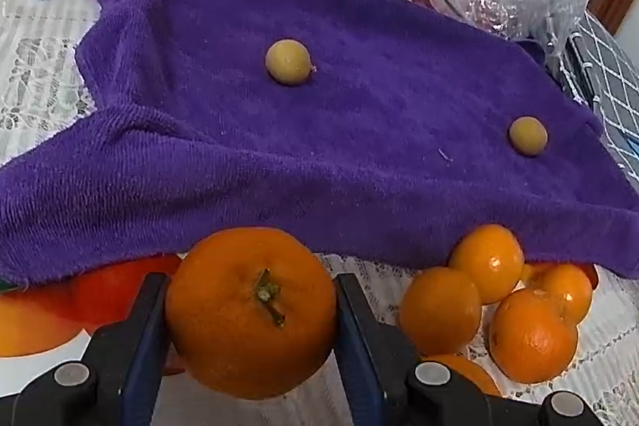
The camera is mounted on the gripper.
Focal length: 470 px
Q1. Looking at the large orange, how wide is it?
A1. 39mm, roughly.

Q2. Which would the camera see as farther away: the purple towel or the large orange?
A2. Probably the purple towel.

